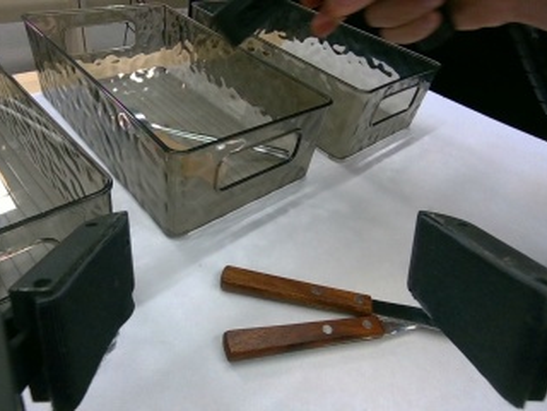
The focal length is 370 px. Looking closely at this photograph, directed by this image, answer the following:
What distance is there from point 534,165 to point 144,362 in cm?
47.0

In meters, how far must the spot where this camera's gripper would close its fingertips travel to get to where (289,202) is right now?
0.206

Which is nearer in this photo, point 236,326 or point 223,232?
point 236,326

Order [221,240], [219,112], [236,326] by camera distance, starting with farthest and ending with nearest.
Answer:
[219,112] → [221,240] → [236,326]

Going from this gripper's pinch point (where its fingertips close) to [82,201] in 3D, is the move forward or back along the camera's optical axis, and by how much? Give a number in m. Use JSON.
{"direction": "forward", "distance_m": 0.058}

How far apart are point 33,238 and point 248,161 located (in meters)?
0.207

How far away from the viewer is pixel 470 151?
451 mm

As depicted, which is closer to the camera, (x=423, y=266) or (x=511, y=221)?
(x=423, y=266)

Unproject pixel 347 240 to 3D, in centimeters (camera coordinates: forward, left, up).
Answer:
(29.9, -5.8, -2.8)

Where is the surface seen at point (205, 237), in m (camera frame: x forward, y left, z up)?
(0.271, 0.050, -0.023)

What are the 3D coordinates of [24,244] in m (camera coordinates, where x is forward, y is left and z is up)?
(0.160, 0.114, -0.018)

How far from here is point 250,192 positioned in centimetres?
29.5

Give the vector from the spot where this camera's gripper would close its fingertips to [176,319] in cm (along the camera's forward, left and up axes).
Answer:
(10.5, 5.8, -6.1)

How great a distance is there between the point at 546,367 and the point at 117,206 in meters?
0.268

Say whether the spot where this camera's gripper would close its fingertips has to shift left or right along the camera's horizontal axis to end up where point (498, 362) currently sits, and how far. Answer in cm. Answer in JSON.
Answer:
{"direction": "right", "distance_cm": 4.3}

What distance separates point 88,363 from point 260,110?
0.322m

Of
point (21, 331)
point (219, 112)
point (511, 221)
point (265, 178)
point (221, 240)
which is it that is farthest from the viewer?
point (219, 112)

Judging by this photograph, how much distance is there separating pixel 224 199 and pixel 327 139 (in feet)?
0.484

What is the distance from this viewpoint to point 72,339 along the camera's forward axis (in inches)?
2.46

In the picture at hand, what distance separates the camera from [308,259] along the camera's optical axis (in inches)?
10.86

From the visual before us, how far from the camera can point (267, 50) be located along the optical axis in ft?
1.257

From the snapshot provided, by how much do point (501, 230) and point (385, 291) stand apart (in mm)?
154

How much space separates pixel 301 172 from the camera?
337 millimetres

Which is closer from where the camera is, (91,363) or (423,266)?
(91,363)

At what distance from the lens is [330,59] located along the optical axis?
19.95 inches

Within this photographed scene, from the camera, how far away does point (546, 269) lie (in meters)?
0.071

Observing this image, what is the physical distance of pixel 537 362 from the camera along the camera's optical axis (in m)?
0.068
